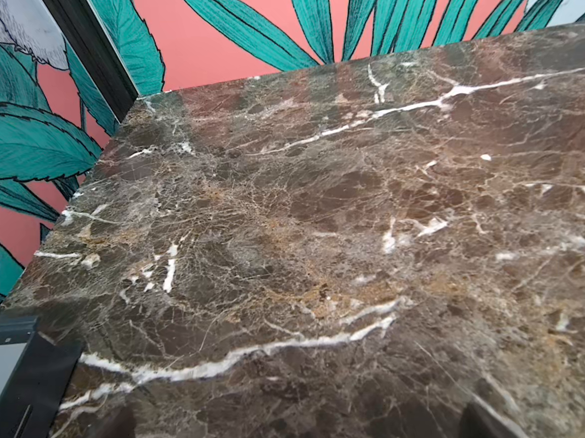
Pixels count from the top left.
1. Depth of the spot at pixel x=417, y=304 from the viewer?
Somewhere near 18.1 centimeters.
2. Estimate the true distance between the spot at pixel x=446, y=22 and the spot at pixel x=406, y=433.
~38.6 centimeters
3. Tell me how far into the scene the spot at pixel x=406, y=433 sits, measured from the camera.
Depth: 14.4 centimeters.
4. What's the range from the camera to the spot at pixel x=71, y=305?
Estimated at 23.1 centimeters.
